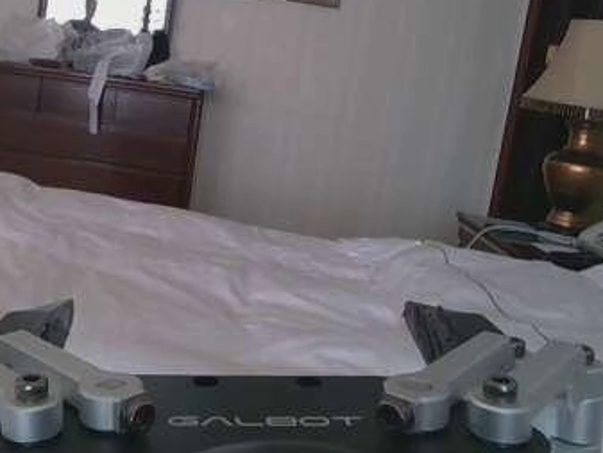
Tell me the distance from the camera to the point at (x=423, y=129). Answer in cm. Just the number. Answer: 382
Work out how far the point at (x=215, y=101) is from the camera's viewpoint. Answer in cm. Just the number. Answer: 368
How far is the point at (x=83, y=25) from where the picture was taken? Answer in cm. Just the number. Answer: 342
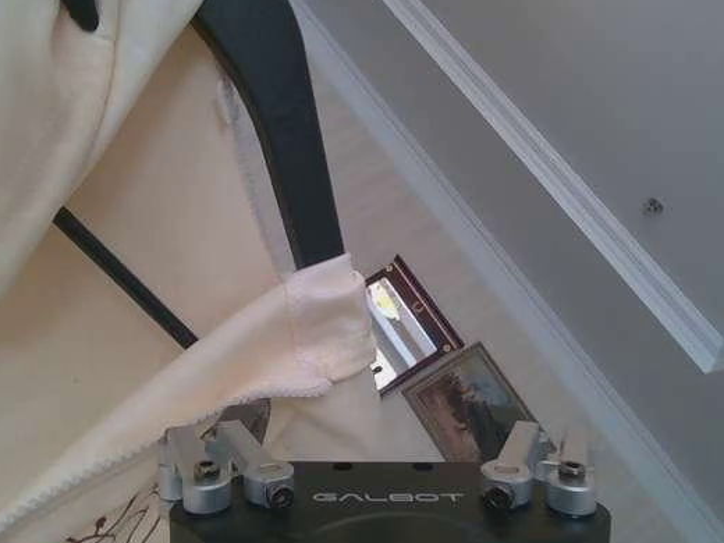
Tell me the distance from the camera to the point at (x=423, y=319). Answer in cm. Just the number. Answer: 363
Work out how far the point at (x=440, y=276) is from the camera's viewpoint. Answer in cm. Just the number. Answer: 378
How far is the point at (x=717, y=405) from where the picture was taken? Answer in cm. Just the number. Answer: 261
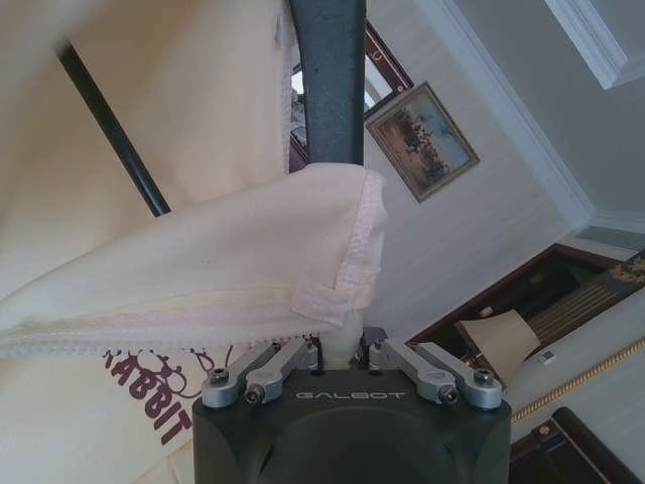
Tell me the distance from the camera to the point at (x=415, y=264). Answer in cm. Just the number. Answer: 353
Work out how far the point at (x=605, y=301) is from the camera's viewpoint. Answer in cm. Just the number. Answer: 229
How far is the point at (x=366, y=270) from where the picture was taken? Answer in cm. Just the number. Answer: 16
